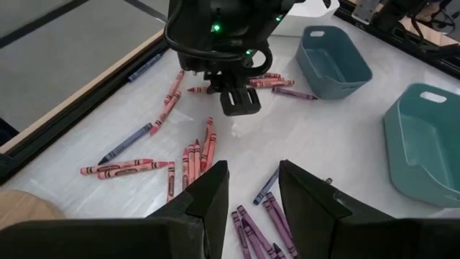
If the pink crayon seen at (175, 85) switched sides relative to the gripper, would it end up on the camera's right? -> yes
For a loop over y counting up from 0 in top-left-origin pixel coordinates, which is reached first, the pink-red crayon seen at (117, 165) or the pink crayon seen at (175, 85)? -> the pink crayon
